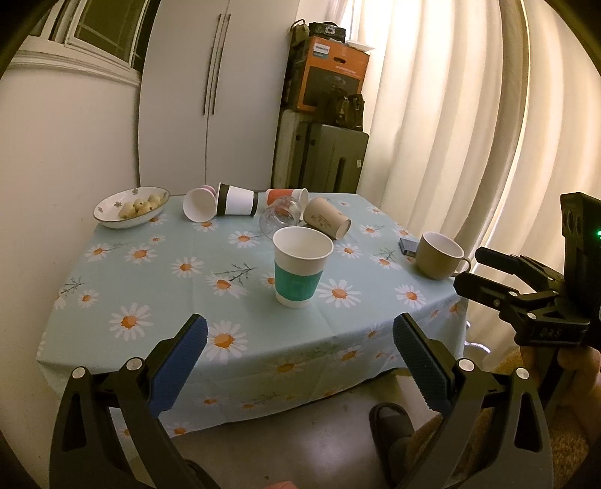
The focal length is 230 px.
Quick one: depth of the spot at pixel column 300, row 268?
(A) 14.9 cm
(B) 26.6 cm
B
Judge whether the spot at pixel column 314, row 161 lies more than 50 cm away from the camera.
(A) No
(B) Yes
B
Of the spot at pixel column 133, row 117 and the spot at pixel column 279, row 357, which sits deeper in the scene?
(A) the spot at pixel column 133, row 117
(B) the spot at pixel column 279, row 357
A
